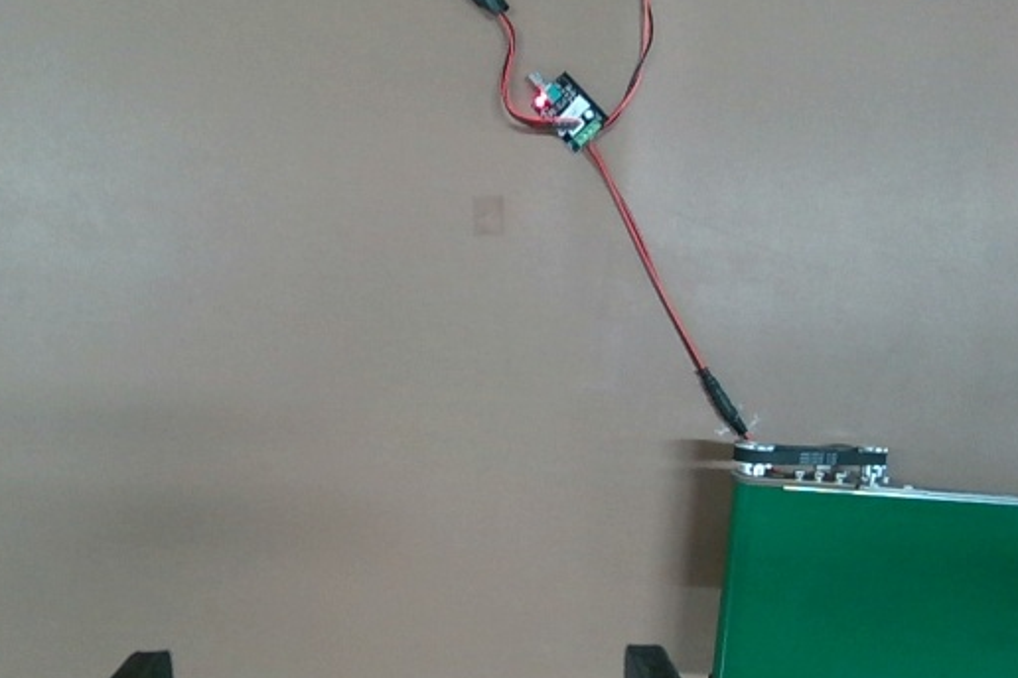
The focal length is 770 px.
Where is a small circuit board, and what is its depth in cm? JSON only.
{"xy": [557, 101], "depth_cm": 56.0}
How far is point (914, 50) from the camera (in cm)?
56.3
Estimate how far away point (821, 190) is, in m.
0.573
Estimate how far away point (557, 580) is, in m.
0.604
